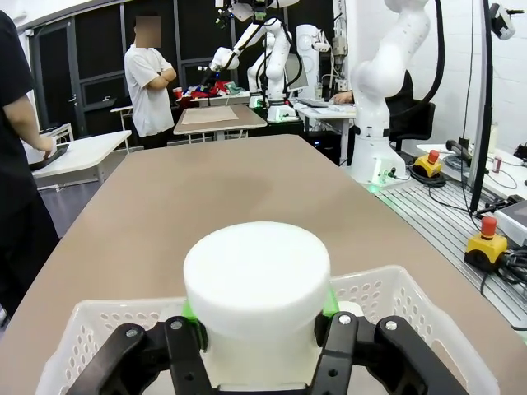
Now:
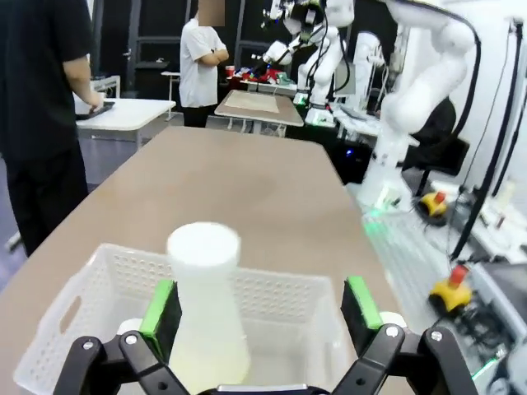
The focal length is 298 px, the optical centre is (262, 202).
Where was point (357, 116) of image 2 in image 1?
[317, 104]
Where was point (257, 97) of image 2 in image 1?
[212, 110]
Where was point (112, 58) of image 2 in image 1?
[59, 107]
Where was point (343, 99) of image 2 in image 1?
[296, 92]
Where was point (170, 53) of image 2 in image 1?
[114, 89]
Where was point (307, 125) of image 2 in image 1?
[271, 124]
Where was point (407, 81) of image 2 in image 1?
[354, 61]
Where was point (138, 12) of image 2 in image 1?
[75, 56]
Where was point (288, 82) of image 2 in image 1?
[238, 90]
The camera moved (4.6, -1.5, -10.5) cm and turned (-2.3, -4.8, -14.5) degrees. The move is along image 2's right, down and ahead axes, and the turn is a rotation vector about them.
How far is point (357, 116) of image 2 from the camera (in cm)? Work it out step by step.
Match in image 1: (317, 104)
Lens distortion: too large to triangulate
Depth ≈ 241.0 cm
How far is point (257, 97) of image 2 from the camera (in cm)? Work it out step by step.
Match in image 1: (212, 110)
Lens distortion: small
With the camera's turn undone = (212, 110) rotated by (2.3, 4.8, 14.5) degrees = (263, 91)
Parallax in x = 263 − 257 = 6 px, too small to triangulate
Depth ≈ 263.1 cm
